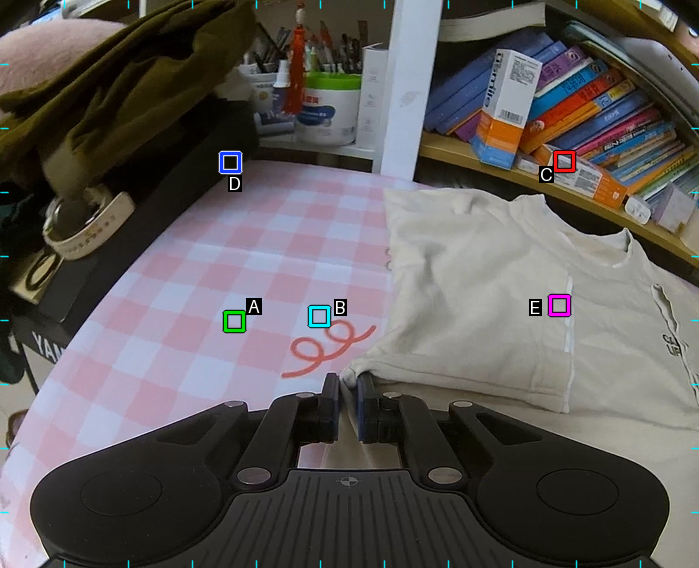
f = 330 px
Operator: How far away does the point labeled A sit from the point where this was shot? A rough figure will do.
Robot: 0.19 m
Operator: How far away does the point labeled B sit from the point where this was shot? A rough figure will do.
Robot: 0.20 m
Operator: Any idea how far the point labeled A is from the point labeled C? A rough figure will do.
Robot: 0.40 m
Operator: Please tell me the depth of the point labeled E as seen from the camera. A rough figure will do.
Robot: 0.21 m
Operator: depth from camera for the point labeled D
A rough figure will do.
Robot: 0.34 m
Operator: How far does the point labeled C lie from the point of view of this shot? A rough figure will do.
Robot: 0.32 m
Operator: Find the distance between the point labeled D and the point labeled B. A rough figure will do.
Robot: 0.25 m
